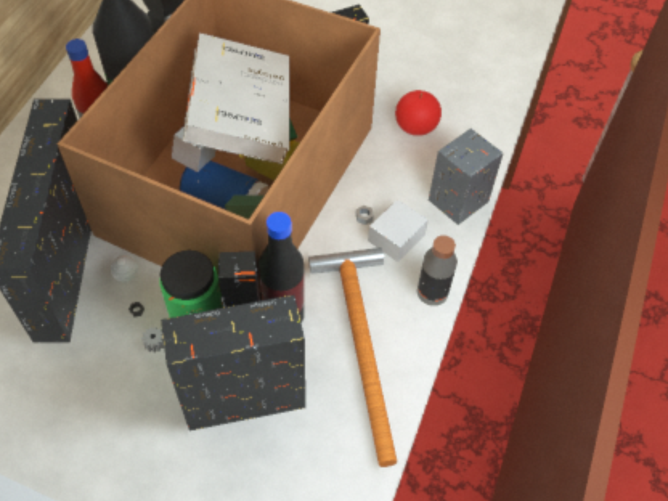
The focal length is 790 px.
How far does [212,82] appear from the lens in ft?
3.77

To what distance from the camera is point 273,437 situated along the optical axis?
105.9 cm

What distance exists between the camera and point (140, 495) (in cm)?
101.1

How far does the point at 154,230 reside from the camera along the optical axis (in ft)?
3.65

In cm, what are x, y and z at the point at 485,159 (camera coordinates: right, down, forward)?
(21.9, -13.2, 117.3)

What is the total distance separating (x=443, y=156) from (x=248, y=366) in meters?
0.45

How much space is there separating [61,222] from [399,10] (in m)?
0.80

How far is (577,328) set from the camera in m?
1.38

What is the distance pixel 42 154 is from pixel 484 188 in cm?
64.9

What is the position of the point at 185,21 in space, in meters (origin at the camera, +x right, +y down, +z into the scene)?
(-0.234, -0.361, 1.228)

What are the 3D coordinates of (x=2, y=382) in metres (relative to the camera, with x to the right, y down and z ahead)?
(-0.466, 0.187, 1.088)

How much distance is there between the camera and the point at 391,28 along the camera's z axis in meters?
1.51

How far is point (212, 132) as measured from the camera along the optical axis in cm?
108.9

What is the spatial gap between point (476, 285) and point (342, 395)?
1.11 m

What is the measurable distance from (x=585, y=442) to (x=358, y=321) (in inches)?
12.92

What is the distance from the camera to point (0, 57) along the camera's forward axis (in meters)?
1.27

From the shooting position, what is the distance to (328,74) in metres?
1.30

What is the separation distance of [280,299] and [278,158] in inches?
10.72
